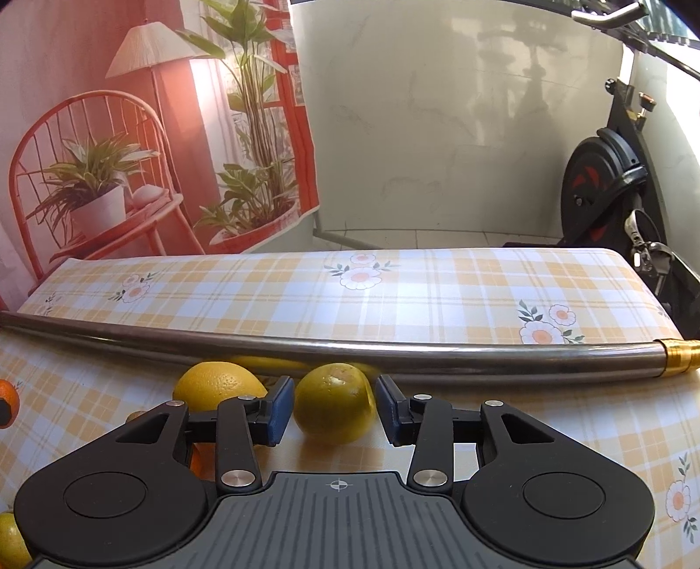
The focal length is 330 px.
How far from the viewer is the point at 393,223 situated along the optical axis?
130.9 centimetres

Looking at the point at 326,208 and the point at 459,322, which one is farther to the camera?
the point at 326,208

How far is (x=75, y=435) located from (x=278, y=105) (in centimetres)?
97.4

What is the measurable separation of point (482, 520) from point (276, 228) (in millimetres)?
1044

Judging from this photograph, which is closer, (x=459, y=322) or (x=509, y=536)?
(x=509, y=536)

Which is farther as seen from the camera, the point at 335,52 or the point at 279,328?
the point at 335,52

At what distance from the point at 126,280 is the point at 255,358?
28.1 cm

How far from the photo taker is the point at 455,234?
127.8cm

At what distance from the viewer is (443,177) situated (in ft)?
3.784

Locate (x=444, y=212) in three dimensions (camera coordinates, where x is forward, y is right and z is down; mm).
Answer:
(1247, 441, -382)

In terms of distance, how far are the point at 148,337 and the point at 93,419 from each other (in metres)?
0.090

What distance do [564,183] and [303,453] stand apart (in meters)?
1.251

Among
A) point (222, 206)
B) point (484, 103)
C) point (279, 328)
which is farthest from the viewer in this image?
point (484, 103)

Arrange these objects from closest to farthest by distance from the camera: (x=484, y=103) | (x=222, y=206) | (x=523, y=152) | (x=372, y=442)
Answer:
(x=372, y=442), (x=222, y=206), (x=484, y=103), (x=523, y=152)

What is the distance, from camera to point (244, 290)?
315mm

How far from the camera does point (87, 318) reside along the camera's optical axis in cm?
31.5

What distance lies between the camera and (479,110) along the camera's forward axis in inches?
37.50

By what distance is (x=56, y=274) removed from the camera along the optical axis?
443mm

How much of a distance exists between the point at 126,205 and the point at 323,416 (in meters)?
0.729

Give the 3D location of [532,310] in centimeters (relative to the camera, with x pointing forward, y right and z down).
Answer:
(24.2, 16.6, 0.3)

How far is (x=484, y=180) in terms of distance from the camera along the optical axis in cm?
112.4

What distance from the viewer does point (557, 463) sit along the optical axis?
5.3cm

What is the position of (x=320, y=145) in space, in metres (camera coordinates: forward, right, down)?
(1.132, -0.058, -0.607)
